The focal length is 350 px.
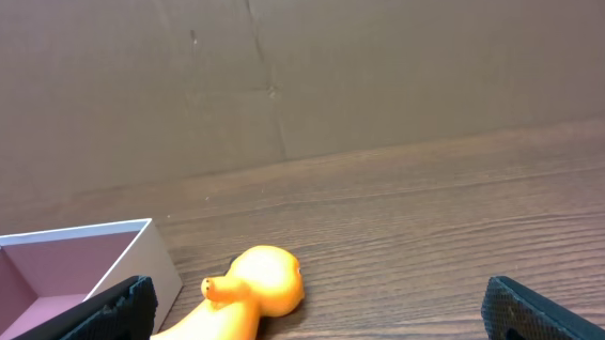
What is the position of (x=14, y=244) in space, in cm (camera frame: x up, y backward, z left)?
(-8.1, -38.4, 31.2)

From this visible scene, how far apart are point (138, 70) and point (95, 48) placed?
73mm

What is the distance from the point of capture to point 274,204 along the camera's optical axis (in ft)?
1.68

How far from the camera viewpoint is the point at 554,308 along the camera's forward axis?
0.07 meters

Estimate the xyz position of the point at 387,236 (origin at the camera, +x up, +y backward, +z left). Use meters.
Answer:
(-0.077, -0.395, -0.098)

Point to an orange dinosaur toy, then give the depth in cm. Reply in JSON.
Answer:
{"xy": [237, 305], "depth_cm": 27.3}

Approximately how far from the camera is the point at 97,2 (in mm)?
546

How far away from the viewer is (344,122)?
0.61 m

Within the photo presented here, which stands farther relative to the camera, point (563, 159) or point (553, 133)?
point (553, 133)

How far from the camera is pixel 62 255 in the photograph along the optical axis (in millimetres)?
390

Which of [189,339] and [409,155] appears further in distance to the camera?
[409,155]

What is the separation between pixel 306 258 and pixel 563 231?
0.27m

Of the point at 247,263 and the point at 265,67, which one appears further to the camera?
the point at 265,67

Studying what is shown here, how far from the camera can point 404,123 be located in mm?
600

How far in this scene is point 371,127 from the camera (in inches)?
23.98

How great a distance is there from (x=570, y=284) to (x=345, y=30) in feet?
1.44

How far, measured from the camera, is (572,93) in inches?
21.72

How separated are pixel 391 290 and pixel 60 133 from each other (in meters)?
0.65
